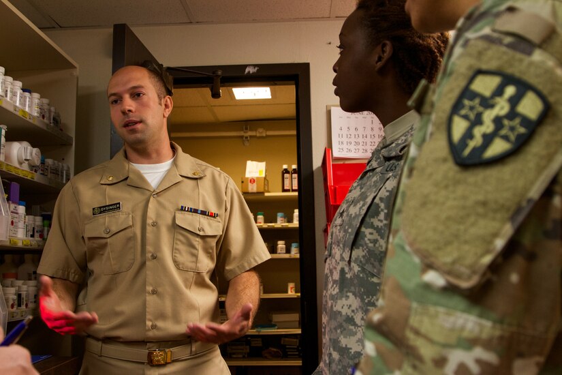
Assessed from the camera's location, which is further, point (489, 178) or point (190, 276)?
point (190, 276)

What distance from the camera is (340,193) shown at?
2496 mm

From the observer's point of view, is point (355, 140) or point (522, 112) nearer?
point (522, 112)

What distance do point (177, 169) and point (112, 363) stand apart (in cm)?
85

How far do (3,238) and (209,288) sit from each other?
3.13 feet

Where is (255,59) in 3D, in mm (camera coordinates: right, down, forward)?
(-172, -848, 3090)

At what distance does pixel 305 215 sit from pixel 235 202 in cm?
79

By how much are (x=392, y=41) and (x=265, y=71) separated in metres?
1.80

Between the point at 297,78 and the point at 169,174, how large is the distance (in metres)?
1.33

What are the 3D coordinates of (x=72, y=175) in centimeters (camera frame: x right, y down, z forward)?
(-125, -7, 279)

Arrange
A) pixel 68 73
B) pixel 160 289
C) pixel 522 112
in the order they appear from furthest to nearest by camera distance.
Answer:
1. pixel 68 73
2. pixel 160 289
3. pixel 522 112

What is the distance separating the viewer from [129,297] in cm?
185

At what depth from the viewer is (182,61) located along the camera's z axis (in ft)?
10.2

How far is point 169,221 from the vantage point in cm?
199

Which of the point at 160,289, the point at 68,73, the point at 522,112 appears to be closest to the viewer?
the point at 522,112

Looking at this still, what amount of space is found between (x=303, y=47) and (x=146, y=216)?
5.58 feet

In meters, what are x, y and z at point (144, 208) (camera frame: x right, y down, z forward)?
(-0.59, 0.09, 2.00)

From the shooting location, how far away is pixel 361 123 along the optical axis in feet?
9.75

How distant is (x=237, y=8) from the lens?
2.99 meters

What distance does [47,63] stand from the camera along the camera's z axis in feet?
9.24

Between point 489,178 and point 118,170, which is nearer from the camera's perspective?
point 489,178

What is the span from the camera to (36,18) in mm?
3062

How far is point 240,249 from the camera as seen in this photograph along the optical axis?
2113mm
